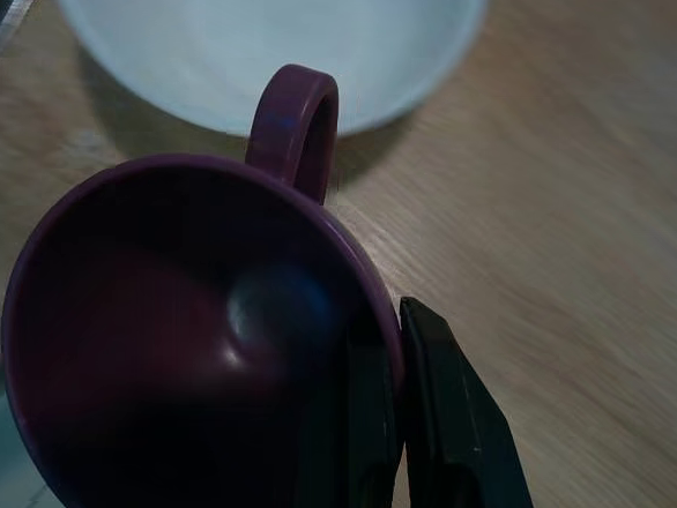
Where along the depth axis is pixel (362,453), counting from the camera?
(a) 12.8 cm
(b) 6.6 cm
b
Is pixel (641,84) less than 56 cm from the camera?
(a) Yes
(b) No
a
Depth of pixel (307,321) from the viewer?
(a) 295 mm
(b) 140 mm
b
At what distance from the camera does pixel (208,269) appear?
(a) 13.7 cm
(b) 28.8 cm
a
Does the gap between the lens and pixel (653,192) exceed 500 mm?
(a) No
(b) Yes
a
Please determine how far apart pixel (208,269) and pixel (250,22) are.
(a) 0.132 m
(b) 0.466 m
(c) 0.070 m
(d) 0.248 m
a
